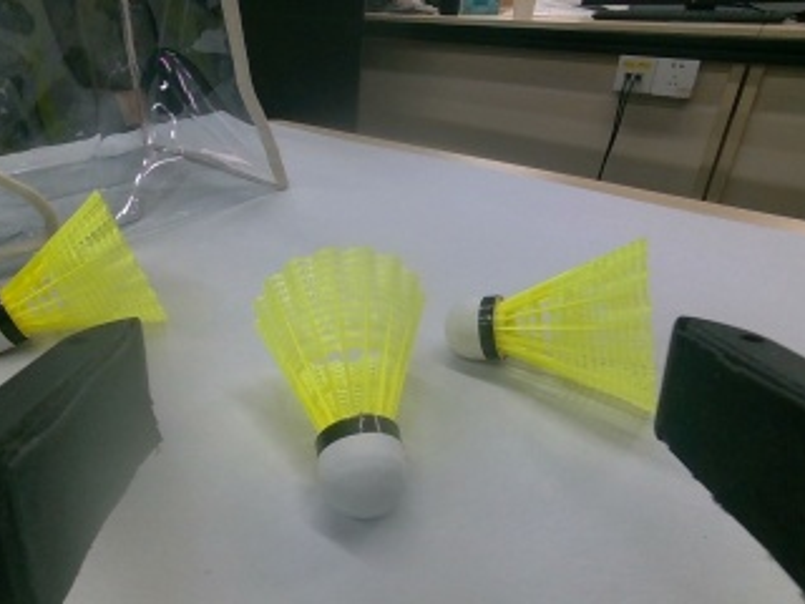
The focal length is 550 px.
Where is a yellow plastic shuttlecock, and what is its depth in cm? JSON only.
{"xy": [338, 308], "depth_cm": 18.0}
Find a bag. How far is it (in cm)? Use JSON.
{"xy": [49, 99], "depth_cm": 31.1}
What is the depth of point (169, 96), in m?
0.364
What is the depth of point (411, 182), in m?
0.446
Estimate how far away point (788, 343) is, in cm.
24.3
